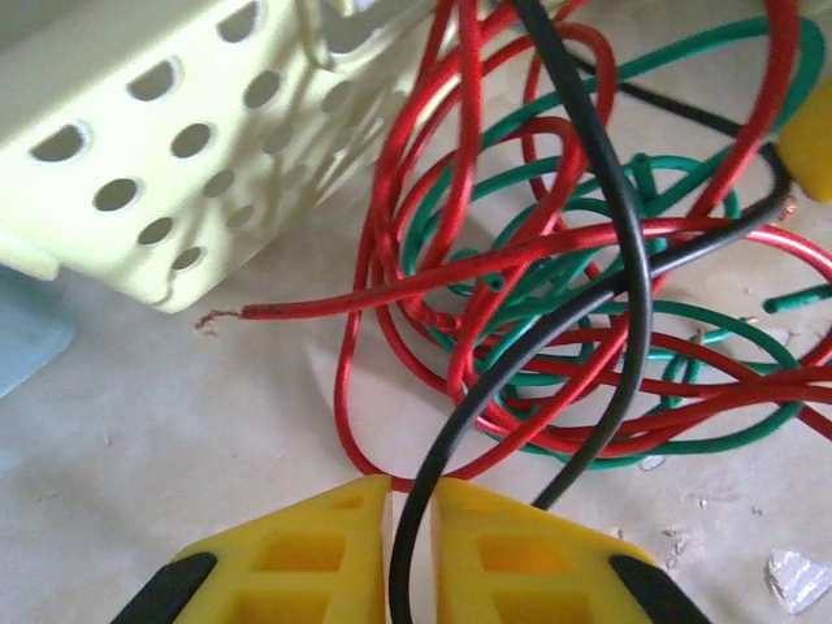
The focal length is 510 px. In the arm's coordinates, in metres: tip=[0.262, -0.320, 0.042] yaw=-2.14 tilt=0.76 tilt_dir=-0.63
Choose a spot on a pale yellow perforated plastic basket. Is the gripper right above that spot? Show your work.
Pale yellow perforated plastic basket: at (172, 129)
Spot straight below the gripper: (411, 503)
Offset right in the picture ~ -0.039 m
Offset up in the picture ~ 0.054 m
Picture right, in the arm's axes = (cos(yaw), sin(yaw)) = (cos(-2.14), sin(-2.14)) = (-0.539, -0.842)
Picture up, in the arm's axes = (-sin(yaw), cos(yaw)) = (0.842, -0.539)
Move = offset right * picture right + offset up * picture up = -0.039 * (-0.539, -0.842) + 0.054 * (0.842, -0.539) = (0.066, 0.004) m
New position = tip + move = (0.262, -0.320) + (0.066, 0.004) = (0.328, -0.316) m
Distance to move = sqrt(0.066**2 + 0.004**2) = 0.066 m
Lined up (within 0.02 m)? 0.066 >= 0.02, so no
